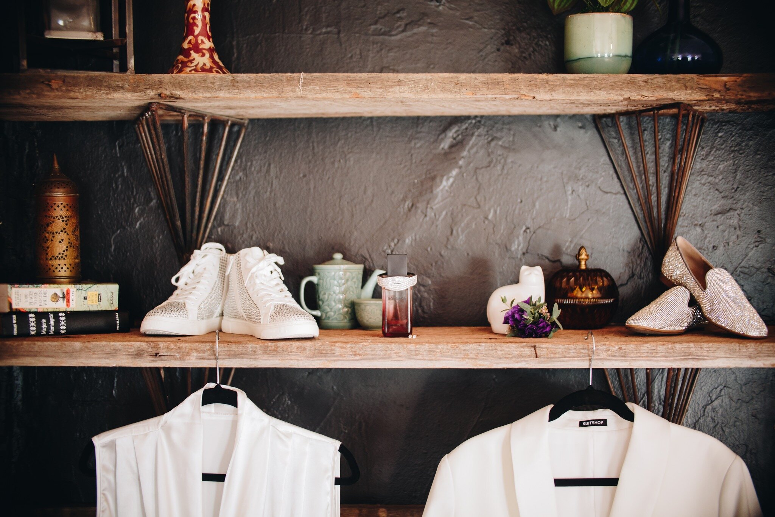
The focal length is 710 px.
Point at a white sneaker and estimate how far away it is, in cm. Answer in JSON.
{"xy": [263, 300], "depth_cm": 111.5}
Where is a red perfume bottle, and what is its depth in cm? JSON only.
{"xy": [397, 297], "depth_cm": 111.4}
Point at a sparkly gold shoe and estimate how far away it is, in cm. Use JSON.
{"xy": [712, 290], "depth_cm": 108.8}
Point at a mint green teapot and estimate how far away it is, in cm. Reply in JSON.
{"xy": [338, 291], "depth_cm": 119.6}
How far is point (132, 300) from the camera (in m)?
1.31
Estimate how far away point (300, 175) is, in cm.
129.6
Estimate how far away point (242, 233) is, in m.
1.30
